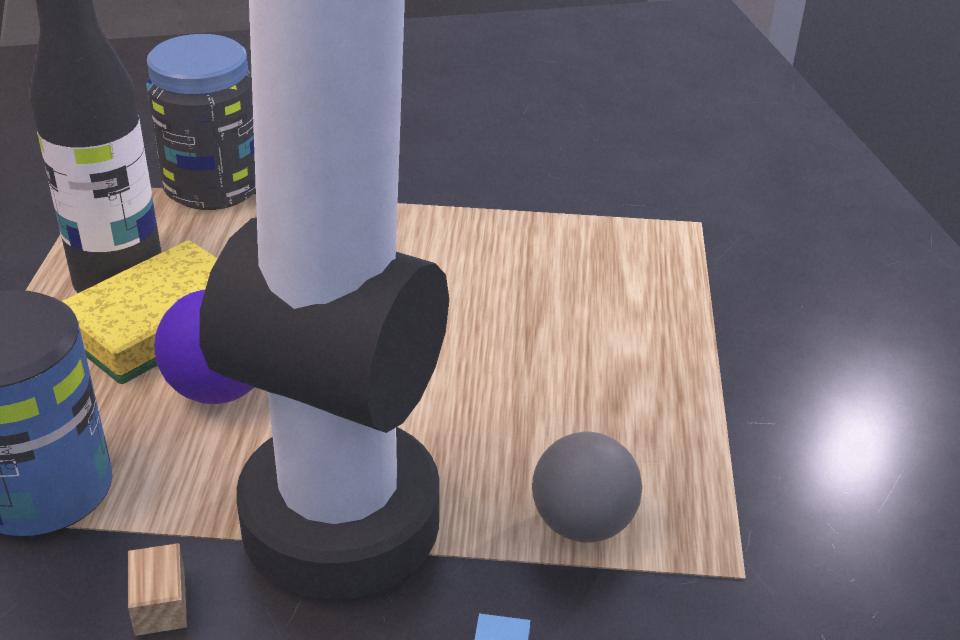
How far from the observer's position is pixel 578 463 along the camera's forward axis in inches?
23.61

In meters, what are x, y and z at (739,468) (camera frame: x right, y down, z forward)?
(0.146, 0.084, 0.678)

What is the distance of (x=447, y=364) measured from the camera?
74.1 centimetres

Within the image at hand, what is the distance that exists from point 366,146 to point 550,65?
24.34 inches

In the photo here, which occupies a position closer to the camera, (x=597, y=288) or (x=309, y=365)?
(x=309, y=365)

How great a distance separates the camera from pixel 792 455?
0.687m

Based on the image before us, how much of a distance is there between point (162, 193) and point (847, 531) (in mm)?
533

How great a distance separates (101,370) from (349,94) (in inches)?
13.45

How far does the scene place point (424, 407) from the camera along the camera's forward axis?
2.328ft

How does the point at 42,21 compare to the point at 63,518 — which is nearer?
the point at 63,518

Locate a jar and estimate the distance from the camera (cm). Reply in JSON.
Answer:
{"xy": [203, 120], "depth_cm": 81.7}

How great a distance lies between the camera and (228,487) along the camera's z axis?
65.5 centimetres

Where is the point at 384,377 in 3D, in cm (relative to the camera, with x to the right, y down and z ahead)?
(-4.1, 2.5, 51.8)

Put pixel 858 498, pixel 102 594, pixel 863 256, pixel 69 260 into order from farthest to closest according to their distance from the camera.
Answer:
pixel 863 256, pixel 69 260, pixel 858 498, pixel 102 594

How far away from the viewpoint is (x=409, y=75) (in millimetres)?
1044

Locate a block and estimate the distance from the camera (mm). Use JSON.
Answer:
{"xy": [156, 589], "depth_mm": 572}

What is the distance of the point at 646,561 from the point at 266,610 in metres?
0.194

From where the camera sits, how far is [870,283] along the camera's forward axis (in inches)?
32.30

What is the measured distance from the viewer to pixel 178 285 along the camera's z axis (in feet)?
2.469
